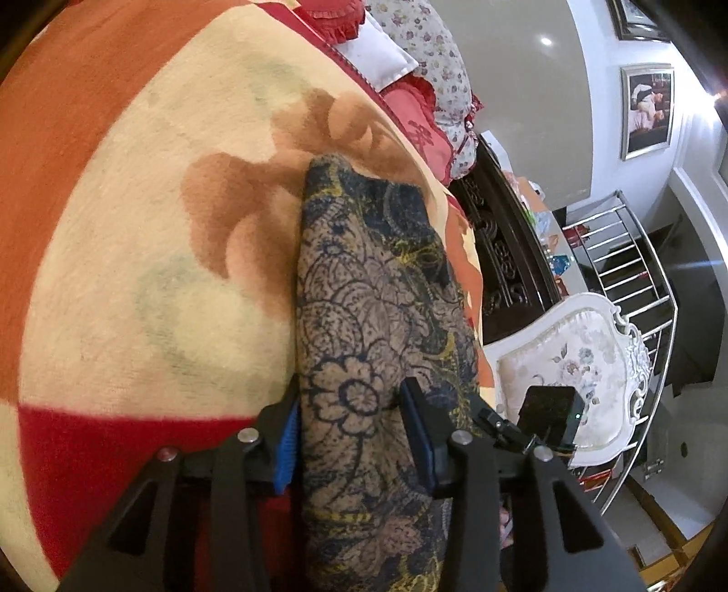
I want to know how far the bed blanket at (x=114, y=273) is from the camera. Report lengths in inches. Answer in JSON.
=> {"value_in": 2.5}
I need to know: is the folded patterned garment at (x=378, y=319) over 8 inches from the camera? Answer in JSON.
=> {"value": false}
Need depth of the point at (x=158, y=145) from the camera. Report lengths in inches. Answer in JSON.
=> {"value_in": 3.0}
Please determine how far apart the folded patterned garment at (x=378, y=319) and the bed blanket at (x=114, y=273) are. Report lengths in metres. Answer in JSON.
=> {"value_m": 0.107}
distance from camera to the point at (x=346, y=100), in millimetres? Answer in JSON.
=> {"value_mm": 154}
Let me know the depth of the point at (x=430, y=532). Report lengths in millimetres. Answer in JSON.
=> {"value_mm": 105}
